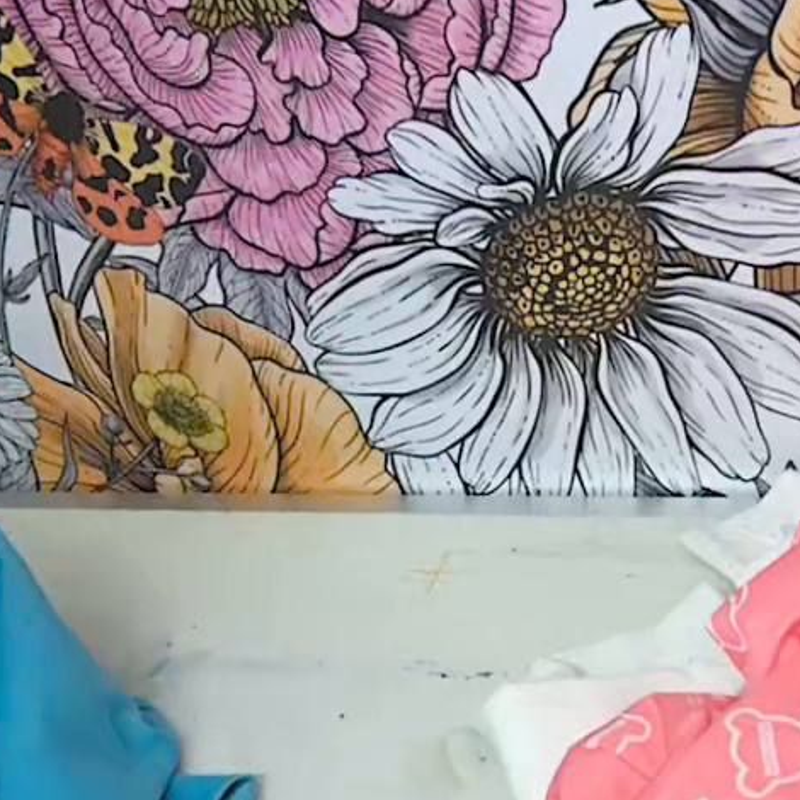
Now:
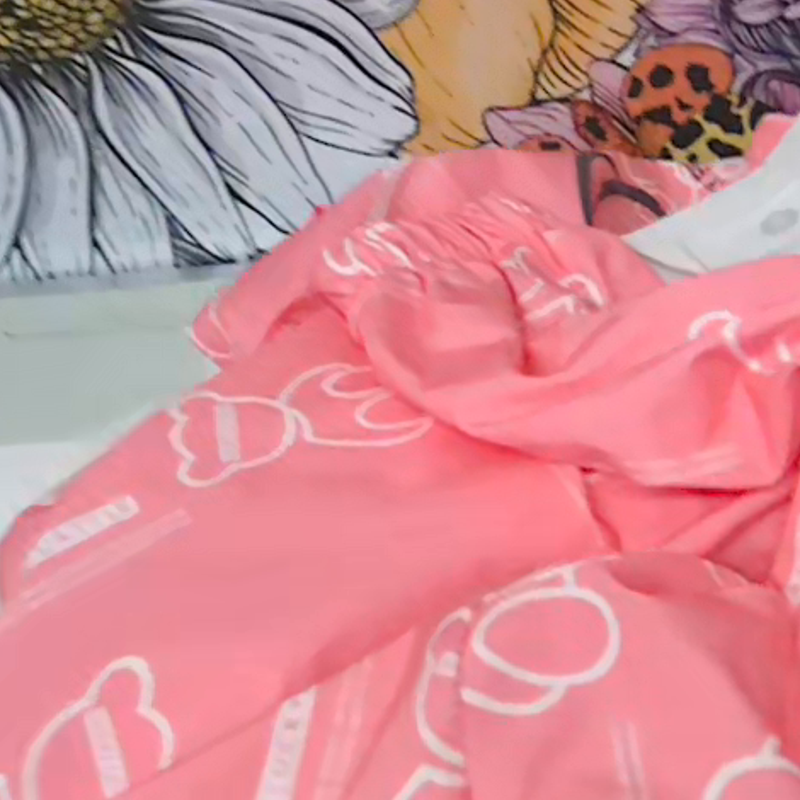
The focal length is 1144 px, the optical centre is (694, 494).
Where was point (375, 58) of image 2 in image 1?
out of view
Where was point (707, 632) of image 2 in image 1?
out of view
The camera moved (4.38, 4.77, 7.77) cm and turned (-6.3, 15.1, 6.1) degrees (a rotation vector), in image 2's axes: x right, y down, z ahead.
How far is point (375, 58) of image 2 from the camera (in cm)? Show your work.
In image 1: out of view, so can't triangulate
Estimated depth ≈ 53.0 cm
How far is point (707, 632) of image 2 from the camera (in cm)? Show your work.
In image 1: out of view, so can't triangulate
Estimated depth ≈ 19.8 cm
